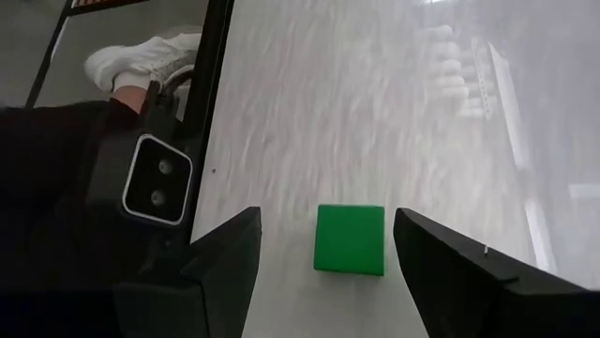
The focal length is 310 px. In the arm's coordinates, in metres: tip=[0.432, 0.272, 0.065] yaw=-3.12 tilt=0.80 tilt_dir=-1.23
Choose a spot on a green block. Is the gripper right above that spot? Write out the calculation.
Green block: at (350, 238)
Where the gripper would land: (344, 236)
Offset right in the picture ≈ 0.002 m
Offset up in the picture ≈ -0.001 m
Picture right, in the arm's axes = (cos(yaw), sin(yaw)) = (cos(-3.12), sin(-3.12)) = (-1.000, -0.022)
Picture up, in the arm's axes = (-sin(yaw), cos(yaw)) = (0.022, -1.000)
Move = offset right · picture right + offset up · picture up = 0.002 · (-1.000, -0.022) + (-0.001) · (0.022, -1.000) = (-0.002, 0.001) m
Target = tip + move = (0.432, 0.272) + (-0.002, 0.001) = (0.430, 0.273) m
Length of the move = √((-0.002)² + 0.001²) = 0.002 m
Lined up (within 0.02 m)? 0.002 < 0.02, so yes
